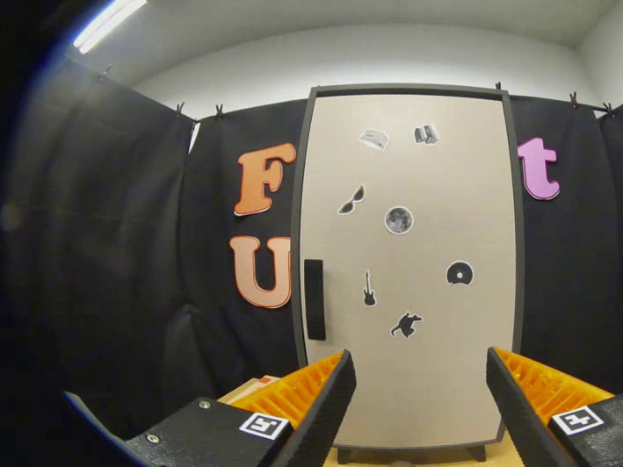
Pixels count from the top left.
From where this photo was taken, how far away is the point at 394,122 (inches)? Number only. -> 16.7
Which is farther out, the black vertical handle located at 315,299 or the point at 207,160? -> point at 207,160
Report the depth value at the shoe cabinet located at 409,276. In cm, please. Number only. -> 39.4
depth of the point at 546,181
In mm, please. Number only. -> 783
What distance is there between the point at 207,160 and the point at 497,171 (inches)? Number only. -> 49.1
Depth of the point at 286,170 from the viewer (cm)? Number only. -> 111.8
